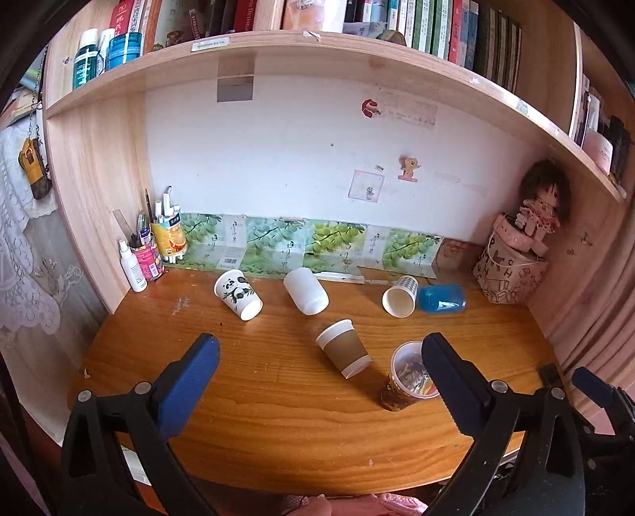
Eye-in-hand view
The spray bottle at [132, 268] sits 0.434 m from the camera.
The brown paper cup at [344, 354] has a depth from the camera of 0.370 m.
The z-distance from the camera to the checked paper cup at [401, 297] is 0.492 m.
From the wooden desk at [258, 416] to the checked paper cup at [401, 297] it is 0.360 m.
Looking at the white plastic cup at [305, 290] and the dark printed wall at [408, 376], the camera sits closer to the dark printed wall.
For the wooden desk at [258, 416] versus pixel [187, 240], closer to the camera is the wooden desk at [258, 416].
